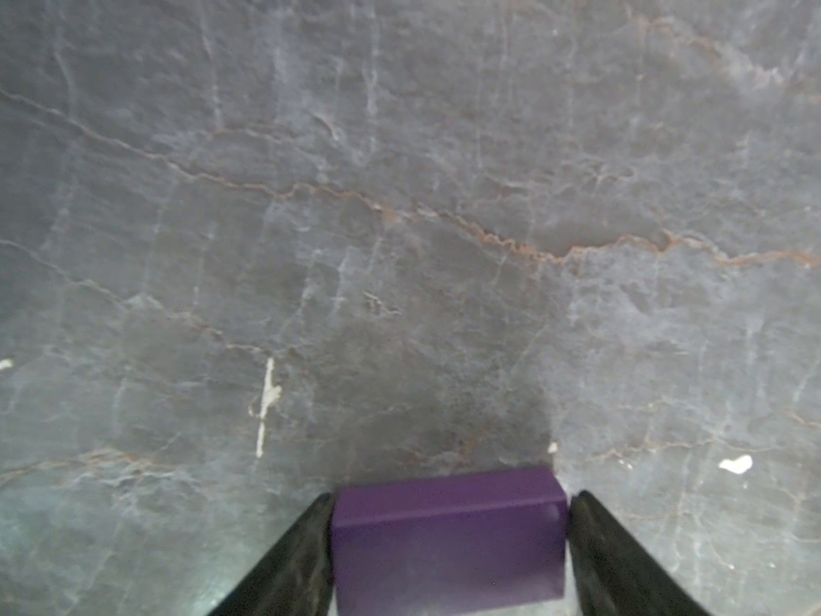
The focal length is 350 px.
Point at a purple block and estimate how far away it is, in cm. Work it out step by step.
Position in the image: (447, 544)
Endpoints: (332, 557), (566, 533)
Size in pixels = sqrt((566 - 332)^2 + (557 - 533)^2) = 235 px
Actual size: about 5.9 cm
Distance = focal length * actual size / size in pixels = 350 * 5.9 / 235 = 8.8 cm
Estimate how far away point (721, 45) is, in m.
0.09
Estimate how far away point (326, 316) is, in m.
0.09
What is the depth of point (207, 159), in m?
0.08
